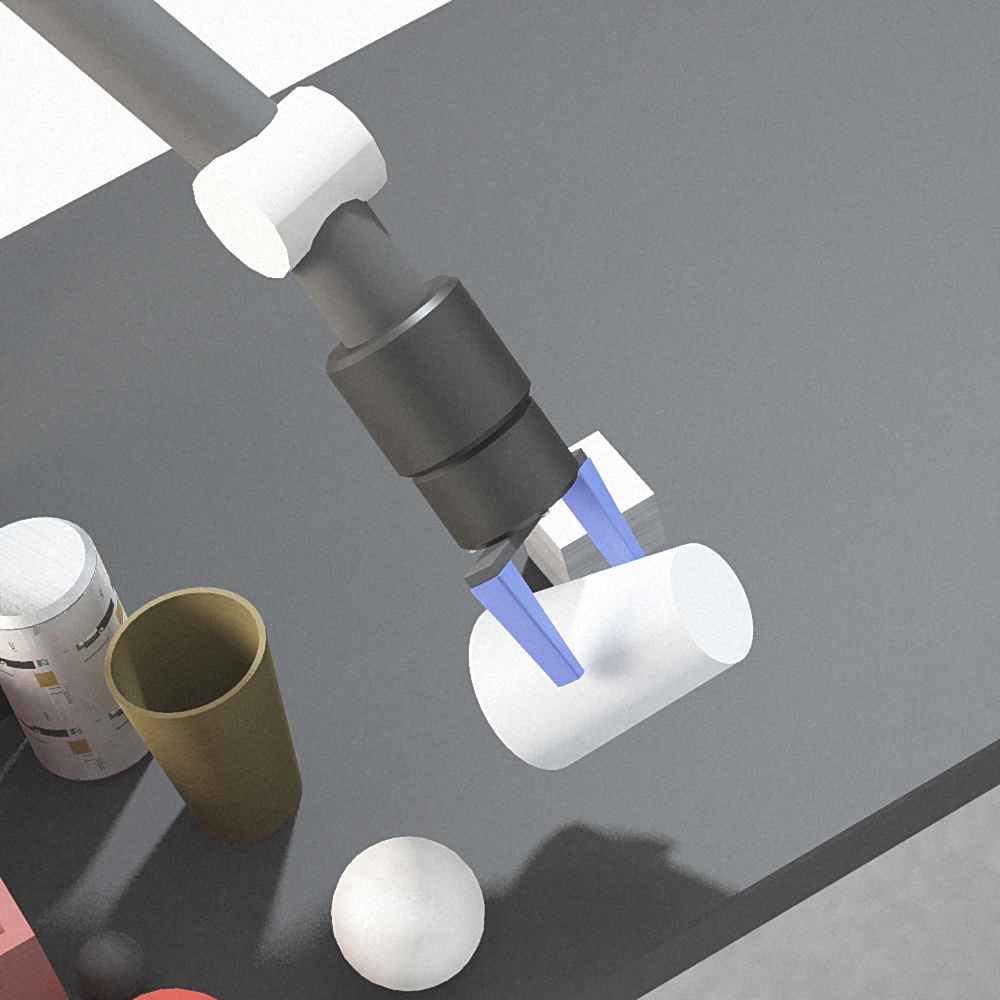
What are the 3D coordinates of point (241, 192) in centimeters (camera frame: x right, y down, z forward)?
(-10.4, -12.4, 148.2)

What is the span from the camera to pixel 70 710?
5.537 ft

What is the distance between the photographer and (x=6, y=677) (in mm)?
1680

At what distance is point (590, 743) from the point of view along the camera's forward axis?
1571 millimetres

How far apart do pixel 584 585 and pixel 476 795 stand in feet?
0.53

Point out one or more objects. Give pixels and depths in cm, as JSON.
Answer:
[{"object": "can", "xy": [62, 650], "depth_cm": 165.9}, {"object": "ball", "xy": [408, 913], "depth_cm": 156.6}]

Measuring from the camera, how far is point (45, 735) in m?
1.71

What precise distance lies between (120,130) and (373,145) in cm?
168.6

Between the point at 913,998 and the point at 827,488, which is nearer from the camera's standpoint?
the point at 827,488

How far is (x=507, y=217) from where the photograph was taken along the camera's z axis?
1927 millimetres

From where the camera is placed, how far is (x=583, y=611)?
154.4cm

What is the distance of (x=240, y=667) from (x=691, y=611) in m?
0.25

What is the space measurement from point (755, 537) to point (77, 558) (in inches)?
12.74

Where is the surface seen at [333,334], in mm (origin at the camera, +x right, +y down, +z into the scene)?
(-86, -86, 1897)

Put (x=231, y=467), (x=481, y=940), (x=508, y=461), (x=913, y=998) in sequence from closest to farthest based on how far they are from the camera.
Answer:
1. (x=508, y=461)
2. (x=481, y=940)
3. (x=231, y=467)
4. (x=913, y=998)

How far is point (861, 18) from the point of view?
197.1 cm

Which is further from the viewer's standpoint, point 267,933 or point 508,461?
point 267,933

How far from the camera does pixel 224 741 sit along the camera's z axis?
1.62 m
